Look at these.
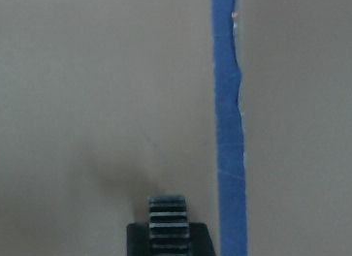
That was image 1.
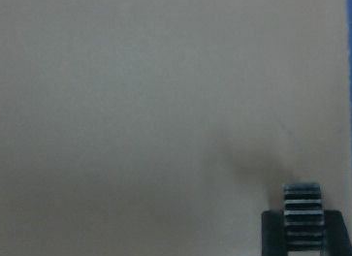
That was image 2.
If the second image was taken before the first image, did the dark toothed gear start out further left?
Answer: no
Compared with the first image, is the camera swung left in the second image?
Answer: yes
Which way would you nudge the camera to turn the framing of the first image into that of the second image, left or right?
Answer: left
